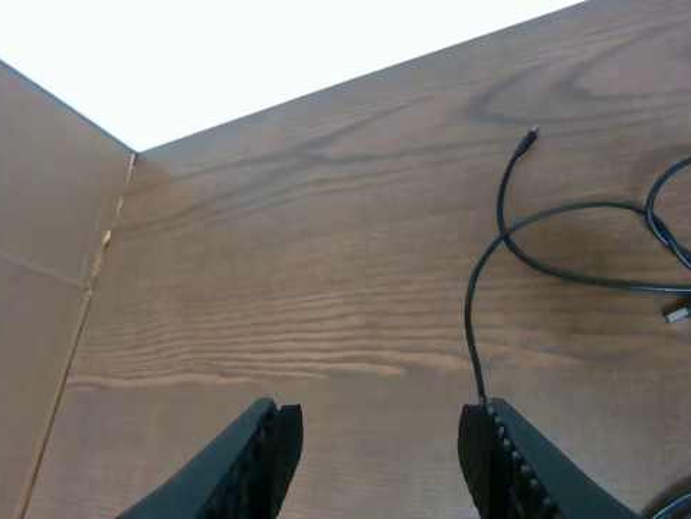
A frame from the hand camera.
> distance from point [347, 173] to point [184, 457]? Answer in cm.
32.3 cm.
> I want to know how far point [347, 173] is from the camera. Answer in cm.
49.9 cm.
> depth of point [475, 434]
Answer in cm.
9.5 cm.
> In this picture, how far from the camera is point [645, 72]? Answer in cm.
37.7 cm.
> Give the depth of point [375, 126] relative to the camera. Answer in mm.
507 mm.
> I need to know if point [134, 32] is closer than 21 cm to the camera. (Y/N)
N.
